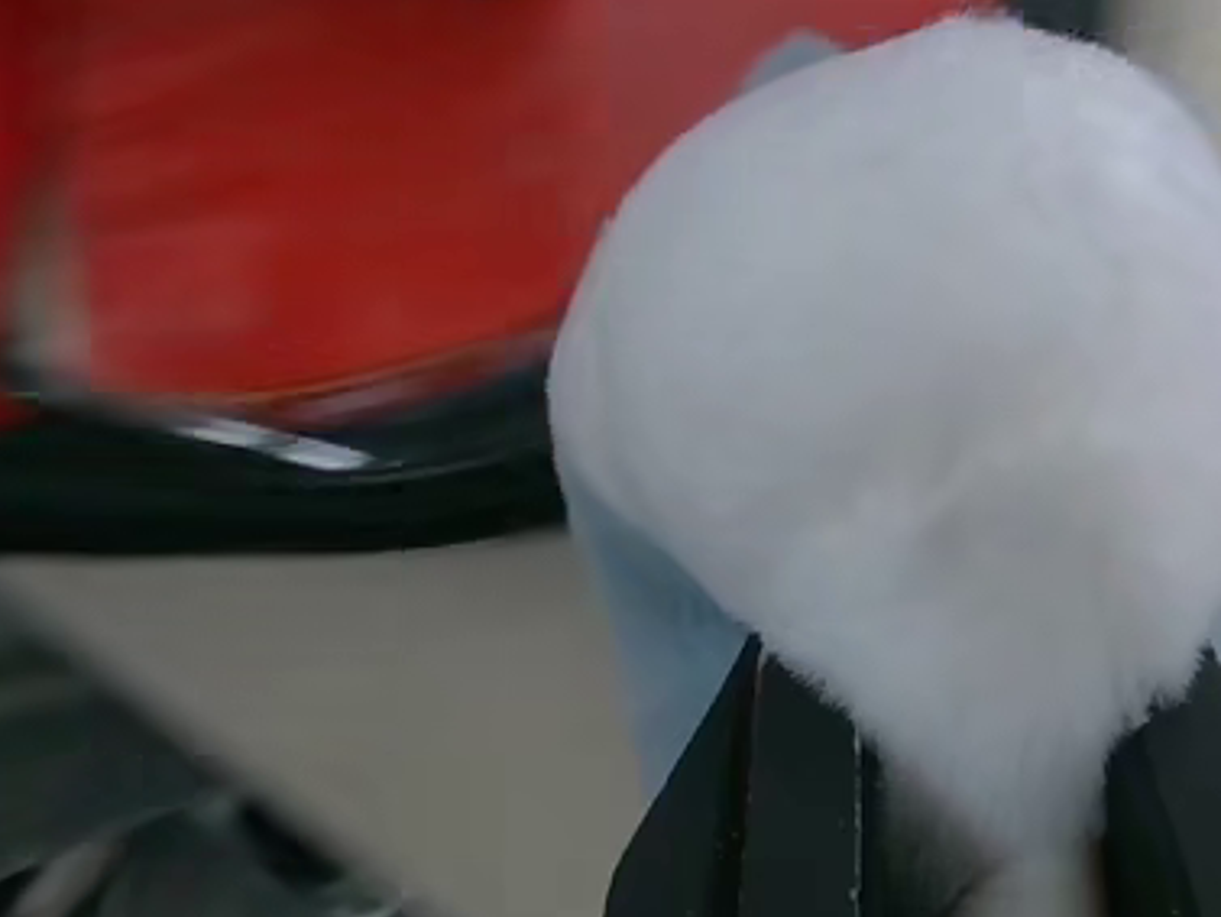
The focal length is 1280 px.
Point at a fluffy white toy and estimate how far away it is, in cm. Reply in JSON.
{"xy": [921, 364], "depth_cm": 7.0}
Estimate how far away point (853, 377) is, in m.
0.071
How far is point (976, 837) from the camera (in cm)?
6.9
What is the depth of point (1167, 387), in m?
0.070
